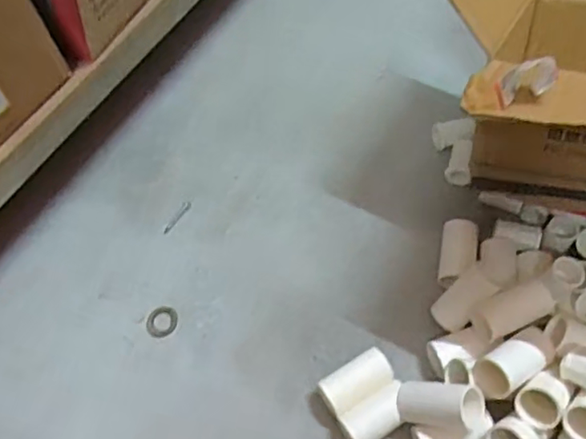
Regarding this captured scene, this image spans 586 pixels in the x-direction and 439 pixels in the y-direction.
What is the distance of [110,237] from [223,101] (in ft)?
0.60

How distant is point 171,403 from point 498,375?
246 millimetres

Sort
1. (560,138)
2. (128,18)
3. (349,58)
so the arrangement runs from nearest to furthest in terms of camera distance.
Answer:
(560,138) → (128,18) → (349,58)

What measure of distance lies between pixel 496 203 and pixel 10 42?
0.41 m

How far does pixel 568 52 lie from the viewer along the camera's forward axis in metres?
0.52

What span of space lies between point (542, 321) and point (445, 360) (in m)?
0.08

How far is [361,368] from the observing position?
17.02 inches

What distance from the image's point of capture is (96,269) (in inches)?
19.96

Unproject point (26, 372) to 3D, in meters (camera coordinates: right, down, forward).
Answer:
(-0.211, 0.122, 0.463)

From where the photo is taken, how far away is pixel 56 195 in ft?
1.74

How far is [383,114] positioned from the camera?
1.854 feet

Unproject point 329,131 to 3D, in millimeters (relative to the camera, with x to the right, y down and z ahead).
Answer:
(35, -86, 569)

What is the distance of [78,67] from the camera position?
472 mm

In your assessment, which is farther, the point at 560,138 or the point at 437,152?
the point at 437,152

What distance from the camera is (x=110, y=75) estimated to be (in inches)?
19.90

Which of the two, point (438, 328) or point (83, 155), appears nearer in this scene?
point (438, 328)

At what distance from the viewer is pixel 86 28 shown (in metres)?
0.45

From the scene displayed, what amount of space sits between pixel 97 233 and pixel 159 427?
18.0 centimetres

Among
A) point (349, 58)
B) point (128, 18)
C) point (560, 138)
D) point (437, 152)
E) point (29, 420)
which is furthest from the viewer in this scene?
point (349, 58)

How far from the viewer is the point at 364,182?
1.758 ft

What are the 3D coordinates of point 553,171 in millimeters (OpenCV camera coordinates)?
(188, -34, 420)

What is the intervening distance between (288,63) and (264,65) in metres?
0.03

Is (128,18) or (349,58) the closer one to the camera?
(128,18)
